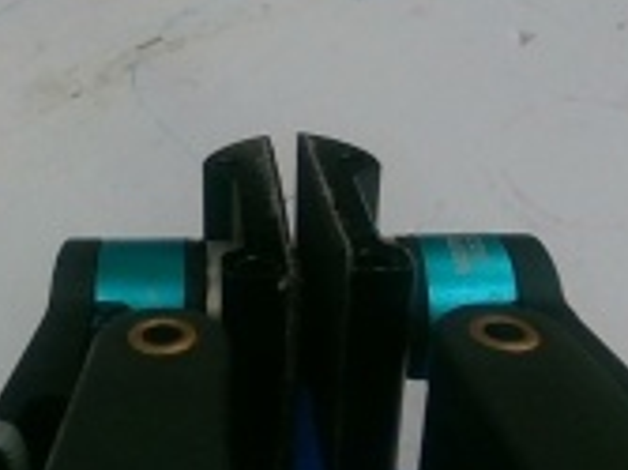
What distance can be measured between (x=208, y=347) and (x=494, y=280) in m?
0.035

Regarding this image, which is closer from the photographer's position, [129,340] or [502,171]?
[129,340]

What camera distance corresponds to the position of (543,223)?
24.1 centimetres

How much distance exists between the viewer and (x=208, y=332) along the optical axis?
0.075m

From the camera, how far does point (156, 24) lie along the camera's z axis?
294 mm

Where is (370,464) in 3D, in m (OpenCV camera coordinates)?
(0.006, 0.026, 0.094)

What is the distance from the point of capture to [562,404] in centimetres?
7.0

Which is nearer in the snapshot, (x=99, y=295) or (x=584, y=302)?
(x=99, y=295)

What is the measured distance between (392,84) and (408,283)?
19.5cm

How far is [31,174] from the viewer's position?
0.831 ft

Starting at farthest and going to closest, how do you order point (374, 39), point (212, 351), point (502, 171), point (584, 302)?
point (374, 39)
point (502, 171)
point (584, 302)
point (212, 351)

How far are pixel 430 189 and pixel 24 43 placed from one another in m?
0.158

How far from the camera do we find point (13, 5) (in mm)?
302

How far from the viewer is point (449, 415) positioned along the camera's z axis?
7.5 cm

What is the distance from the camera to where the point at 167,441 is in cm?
6.1

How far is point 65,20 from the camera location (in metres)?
0.297

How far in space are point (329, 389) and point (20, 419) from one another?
0.035 metres

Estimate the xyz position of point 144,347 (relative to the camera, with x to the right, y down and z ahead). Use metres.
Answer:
(-0.015, 0.010, 0.073)

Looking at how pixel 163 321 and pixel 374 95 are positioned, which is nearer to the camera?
pixel 163 321

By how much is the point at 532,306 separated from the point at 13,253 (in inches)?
7.22

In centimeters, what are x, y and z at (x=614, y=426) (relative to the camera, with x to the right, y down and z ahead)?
(2.3, 1.5, 6.7)

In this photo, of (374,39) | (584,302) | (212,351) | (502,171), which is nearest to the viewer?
(212,351)
